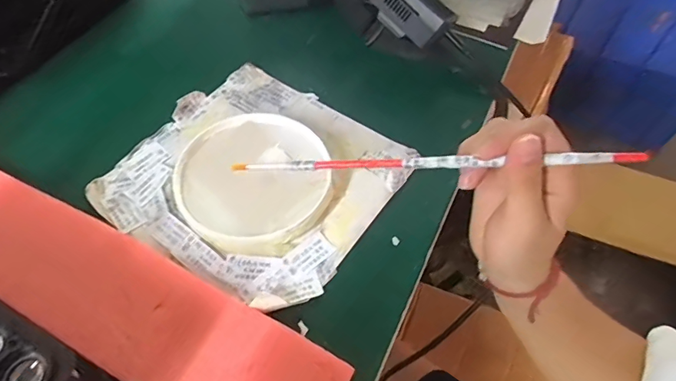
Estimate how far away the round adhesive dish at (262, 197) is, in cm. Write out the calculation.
Edges: (171, 183), (331, 183)
True size across the view ≈ 12.6 cm
Size in the image = 331 − 171 = 160 px
Focal length ≈ 450 px
Depth = focal length × true size ÷ size in the image = 450 × 12.6 ÷ 160 = 35.4 cm
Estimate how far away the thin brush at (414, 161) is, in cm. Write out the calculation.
Edges: (229, 167), (651, 156)
True size across the view ≈ 26.2 cm
Size in the image = √((651 − 229)² + (167 − 156)²) = 422 px
Depth = focal length × true size ÷ size in the image = 450 × 26.2 ÷ 422 = 27.9 cm
